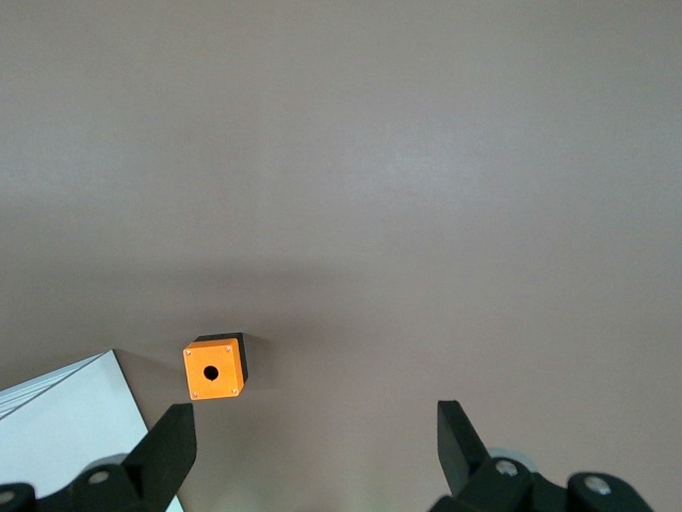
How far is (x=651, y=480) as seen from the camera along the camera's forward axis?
26.45 inches

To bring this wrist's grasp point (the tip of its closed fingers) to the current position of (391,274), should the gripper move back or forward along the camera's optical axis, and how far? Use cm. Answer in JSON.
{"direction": "forward", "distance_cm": 47.2}

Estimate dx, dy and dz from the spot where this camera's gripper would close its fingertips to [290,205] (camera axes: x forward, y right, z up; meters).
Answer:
(0.461, -0.069, 0.139)

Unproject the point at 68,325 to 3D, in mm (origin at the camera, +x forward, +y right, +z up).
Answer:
(652, -438, -109)

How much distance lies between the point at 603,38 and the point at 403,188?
35.6cm

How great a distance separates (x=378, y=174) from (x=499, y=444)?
0.477 metres

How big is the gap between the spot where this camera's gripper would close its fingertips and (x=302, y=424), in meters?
0.551

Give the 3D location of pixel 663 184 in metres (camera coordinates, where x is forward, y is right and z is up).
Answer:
(0.612, 0.479, 0.110)

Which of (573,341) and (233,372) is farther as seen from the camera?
(573,341)

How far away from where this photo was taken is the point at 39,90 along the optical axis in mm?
608

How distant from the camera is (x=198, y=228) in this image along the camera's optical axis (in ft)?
2.070

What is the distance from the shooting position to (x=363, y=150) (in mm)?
613

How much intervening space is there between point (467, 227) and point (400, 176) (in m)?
0.128

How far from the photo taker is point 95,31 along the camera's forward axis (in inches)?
23.51

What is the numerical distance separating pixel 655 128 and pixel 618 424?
463 millimetres

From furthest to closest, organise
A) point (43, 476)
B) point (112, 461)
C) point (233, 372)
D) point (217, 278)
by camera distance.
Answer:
point (217, 278) > point (233, 372) > point (43, 476) > point (112, 461)

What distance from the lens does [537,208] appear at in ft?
2.035

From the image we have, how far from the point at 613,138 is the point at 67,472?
865 mm

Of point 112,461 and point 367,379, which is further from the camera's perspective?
point 367,379

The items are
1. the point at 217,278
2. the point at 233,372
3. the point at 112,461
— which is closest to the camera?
the point at 112,461

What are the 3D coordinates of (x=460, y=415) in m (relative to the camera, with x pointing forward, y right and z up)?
(0.136, 0.039, -0.052)

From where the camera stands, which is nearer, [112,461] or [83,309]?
[112,461]

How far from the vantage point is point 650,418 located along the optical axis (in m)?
0.658

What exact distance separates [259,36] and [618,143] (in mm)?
552

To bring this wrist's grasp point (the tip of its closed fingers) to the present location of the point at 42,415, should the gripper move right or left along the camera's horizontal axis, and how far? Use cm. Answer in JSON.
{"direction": "left", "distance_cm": 35.1}

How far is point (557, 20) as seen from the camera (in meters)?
0.586

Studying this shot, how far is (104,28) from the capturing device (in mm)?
596
